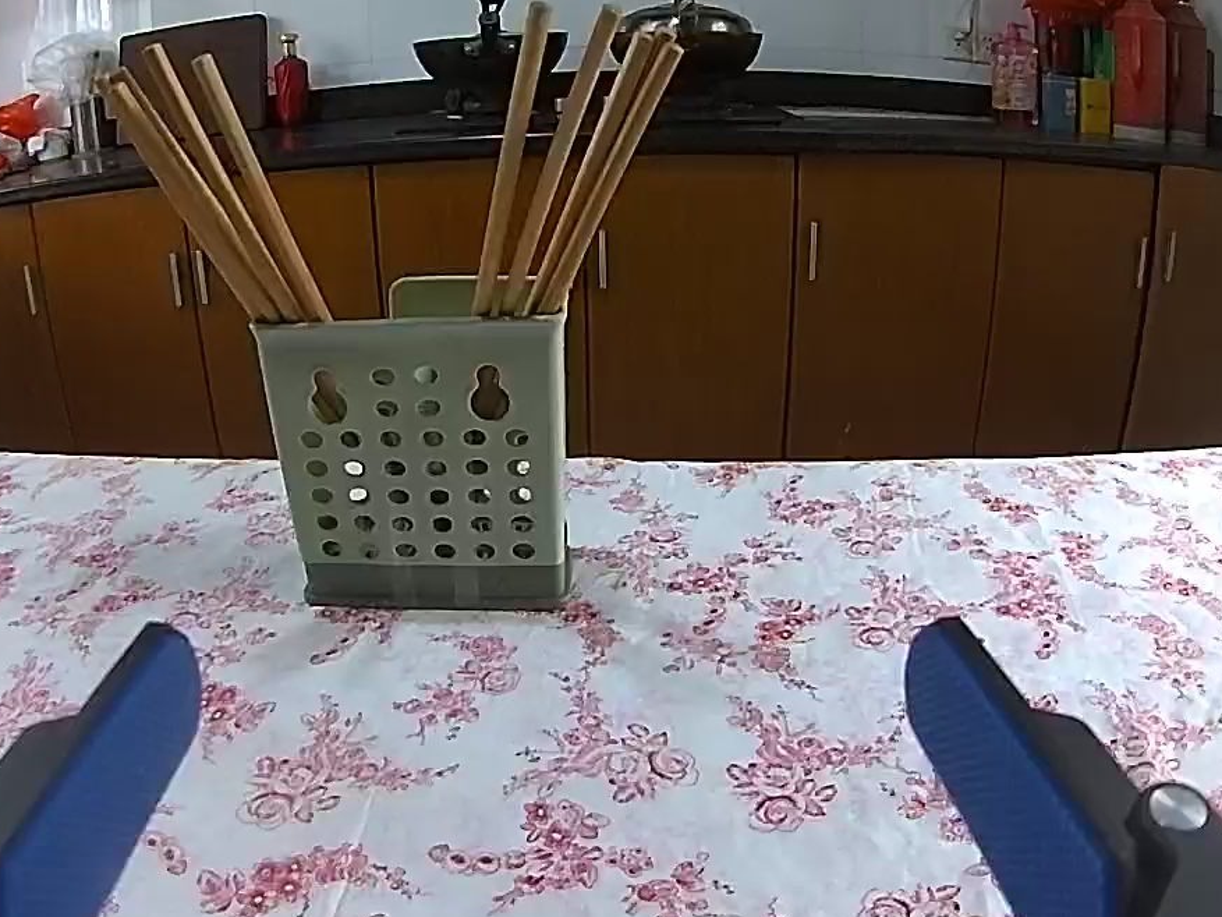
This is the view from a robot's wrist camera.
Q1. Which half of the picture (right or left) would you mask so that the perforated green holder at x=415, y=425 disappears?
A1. Left.

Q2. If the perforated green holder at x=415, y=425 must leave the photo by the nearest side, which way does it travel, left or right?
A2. Left.

